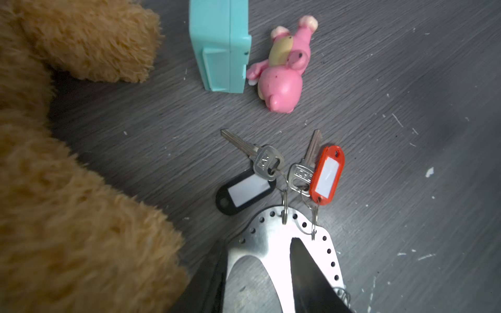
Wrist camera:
(1) If the photo were cut vertically halfway between the black fob and the red tag at (326, 173), would the red tag at (326, 173) be on the right or left piece?
Solution: Right.
(2) After a left-right flip of the image, is the red tag at (326, 173) to the left or right of the black fob?
Solution: Left.
